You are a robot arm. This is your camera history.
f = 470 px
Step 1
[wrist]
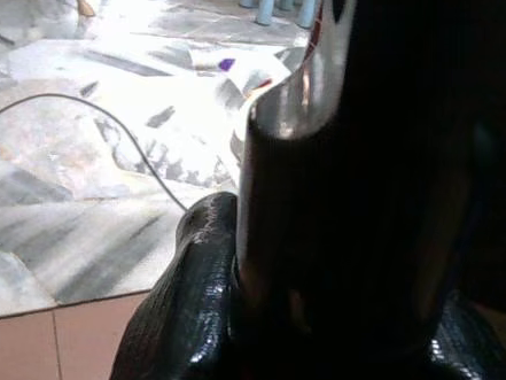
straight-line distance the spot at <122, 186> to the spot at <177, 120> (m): 0.362
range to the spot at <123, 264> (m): 1.072
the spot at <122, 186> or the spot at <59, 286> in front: spot at <59, 286>
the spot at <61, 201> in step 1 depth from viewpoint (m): 1.182
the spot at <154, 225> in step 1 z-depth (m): 1.178
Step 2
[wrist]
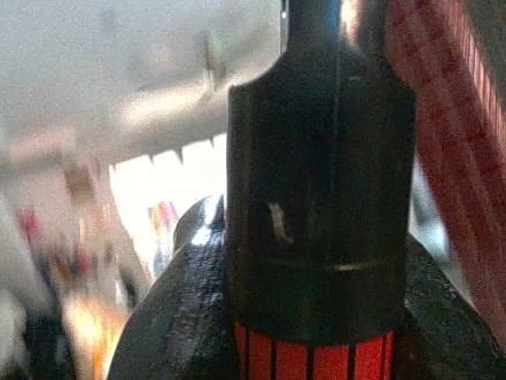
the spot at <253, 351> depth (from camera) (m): 0.060
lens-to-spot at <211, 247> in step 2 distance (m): 0.071
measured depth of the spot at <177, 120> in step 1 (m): 1.534
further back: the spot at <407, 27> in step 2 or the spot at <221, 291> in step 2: spot at <407, 27> in step 2
